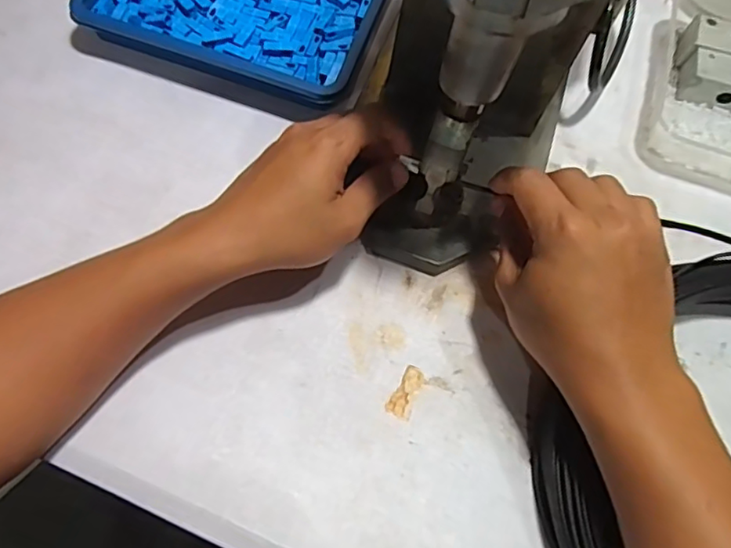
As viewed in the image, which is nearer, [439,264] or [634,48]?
[439,264]

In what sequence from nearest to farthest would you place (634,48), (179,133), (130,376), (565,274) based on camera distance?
(565,274), (130,376), (179,133), (634,48)

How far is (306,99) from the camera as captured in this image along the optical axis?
43.5 centimetres

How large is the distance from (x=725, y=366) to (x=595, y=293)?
0.164m

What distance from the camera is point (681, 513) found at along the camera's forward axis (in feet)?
0.910

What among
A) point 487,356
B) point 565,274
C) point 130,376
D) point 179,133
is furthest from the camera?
point 179,133

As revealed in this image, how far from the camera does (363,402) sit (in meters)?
0.371

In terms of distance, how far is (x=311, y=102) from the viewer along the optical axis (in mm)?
433

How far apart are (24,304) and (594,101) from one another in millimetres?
453

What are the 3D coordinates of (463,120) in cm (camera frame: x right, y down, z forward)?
(5.4, -8.8, 32.6)

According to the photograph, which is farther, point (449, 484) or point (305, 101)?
point (305, 101)

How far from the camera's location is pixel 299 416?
14.19 inches

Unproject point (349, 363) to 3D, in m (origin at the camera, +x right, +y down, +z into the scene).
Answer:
(-0.012, 0.057, 0.380)

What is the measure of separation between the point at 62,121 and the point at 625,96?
1.526 feet

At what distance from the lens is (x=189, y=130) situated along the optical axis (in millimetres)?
432

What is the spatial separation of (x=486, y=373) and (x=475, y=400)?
0.020m

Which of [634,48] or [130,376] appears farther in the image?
[634,48]

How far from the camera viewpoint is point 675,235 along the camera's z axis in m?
0.452

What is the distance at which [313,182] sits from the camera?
32.7cm

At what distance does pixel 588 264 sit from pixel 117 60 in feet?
1.319

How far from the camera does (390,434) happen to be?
36.4 cm

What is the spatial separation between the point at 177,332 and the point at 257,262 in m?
0.085

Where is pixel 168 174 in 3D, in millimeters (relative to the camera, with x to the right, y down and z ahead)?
(-149, -75, 416)
